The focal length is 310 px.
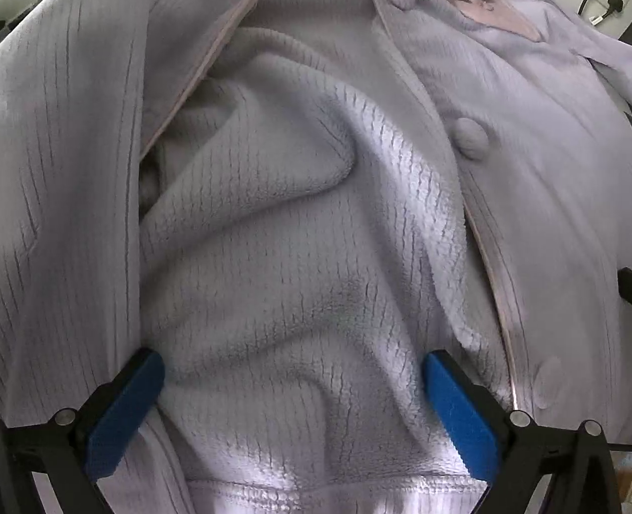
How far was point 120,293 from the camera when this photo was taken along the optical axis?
0.082 m

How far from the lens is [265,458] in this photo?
0.085 metres

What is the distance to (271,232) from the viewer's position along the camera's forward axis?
104 mm

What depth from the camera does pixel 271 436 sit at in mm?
88

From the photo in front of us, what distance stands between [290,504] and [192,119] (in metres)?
0.145

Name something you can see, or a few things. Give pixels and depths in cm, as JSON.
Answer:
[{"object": "bottom hem", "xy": [319, 496], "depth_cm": 8.9}]

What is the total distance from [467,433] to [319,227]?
0.269 ft

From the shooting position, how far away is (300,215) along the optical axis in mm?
106

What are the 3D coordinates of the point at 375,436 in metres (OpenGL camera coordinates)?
(0.024, -0.067, -0.100)

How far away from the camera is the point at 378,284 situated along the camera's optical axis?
0.104 meters

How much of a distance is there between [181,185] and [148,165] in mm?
21

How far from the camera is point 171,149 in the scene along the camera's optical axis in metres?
0.098

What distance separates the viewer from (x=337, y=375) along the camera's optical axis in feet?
0.319

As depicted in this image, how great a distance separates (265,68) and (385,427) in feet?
0.473

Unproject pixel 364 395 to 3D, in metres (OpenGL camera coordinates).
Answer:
(0.018, -0.048, -0.099)
